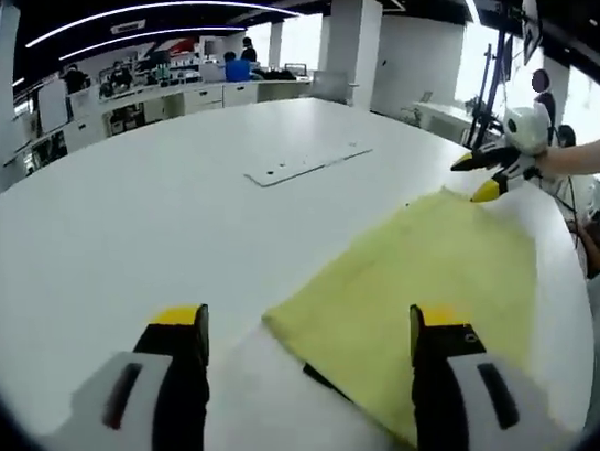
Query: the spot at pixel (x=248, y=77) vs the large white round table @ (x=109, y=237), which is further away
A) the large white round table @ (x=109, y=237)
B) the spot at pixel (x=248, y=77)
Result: B
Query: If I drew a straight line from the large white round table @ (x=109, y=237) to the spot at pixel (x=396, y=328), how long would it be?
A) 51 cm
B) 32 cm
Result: B
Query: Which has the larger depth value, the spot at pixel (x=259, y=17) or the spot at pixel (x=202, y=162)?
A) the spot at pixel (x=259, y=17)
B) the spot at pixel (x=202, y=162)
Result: A
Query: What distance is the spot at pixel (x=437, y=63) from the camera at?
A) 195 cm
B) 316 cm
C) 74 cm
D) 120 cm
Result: B
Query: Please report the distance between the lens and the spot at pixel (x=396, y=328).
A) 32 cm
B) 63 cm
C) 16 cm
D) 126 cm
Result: C
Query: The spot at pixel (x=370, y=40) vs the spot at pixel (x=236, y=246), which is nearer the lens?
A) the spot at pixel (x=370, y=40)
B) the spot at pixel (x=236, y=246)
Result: B
